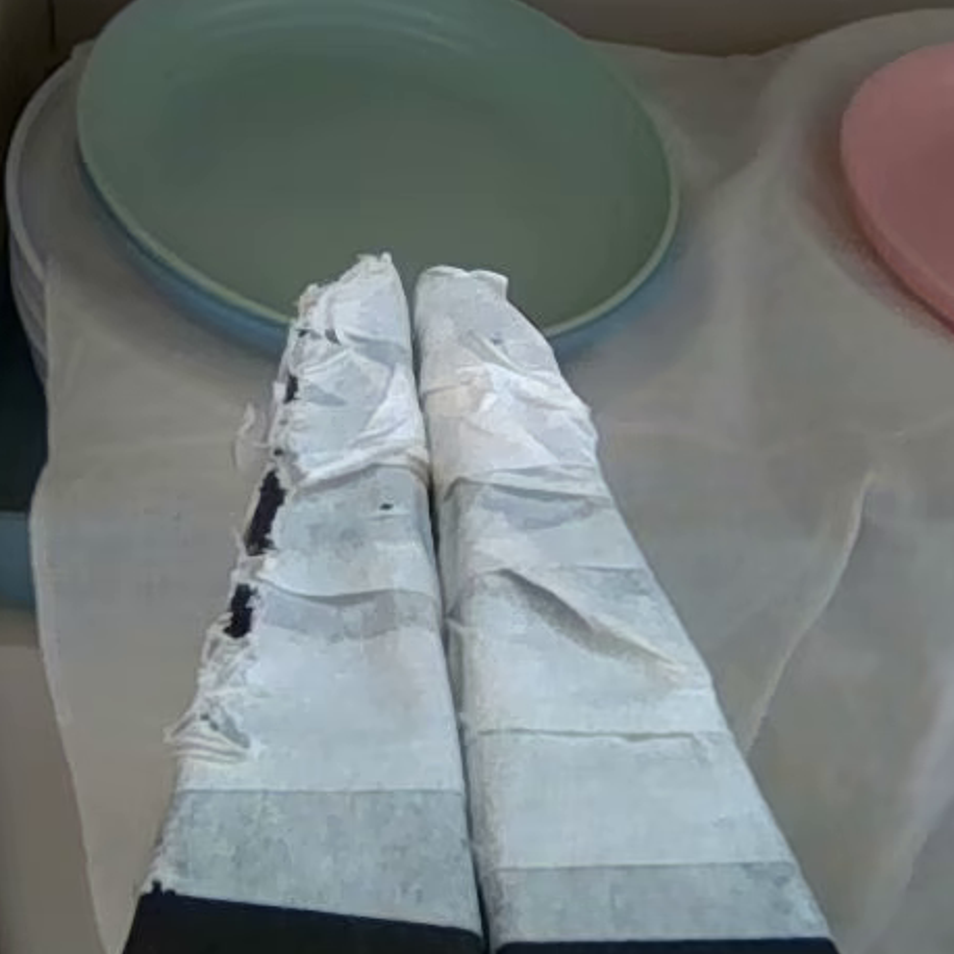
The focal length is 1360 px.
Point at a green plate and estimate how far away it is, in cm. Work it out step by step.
Pixel: (344, 111)
Opposite edges: (77, 140), (662, 148)
Span in pixels = √((662 - 77)² + (148 - 140)²) = 585 px
Actual span ≈ 19.6 cm
Depth = focal length · actual span / span in pixels = 1360 · 19.6 / 585 = 45.6 cm
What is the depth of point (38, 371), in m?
0.391
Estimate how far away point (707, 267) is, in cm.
44.3
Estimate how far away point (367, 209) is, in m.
0.441
